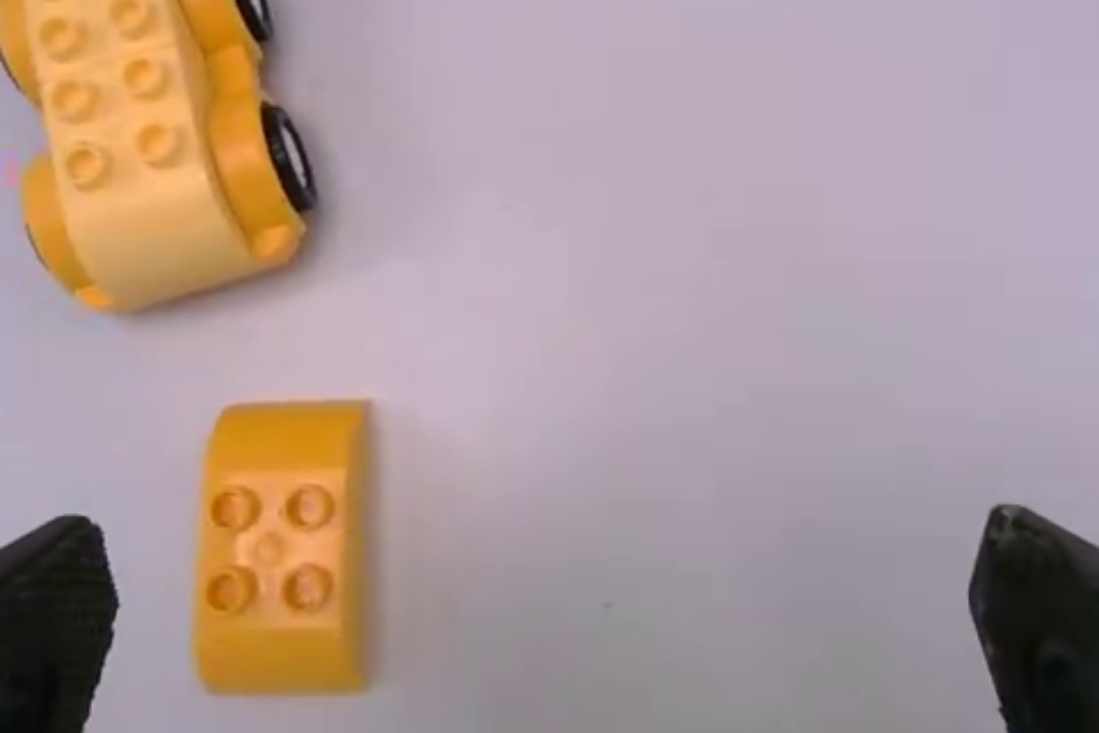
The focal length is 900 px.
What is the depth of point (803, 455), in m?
0.205
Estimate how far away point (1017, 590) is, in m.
0.086
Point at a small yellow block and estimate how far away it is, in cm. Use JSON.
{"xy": [279, 572], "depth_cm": 18.1}
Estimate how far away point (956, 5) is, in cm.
23.3
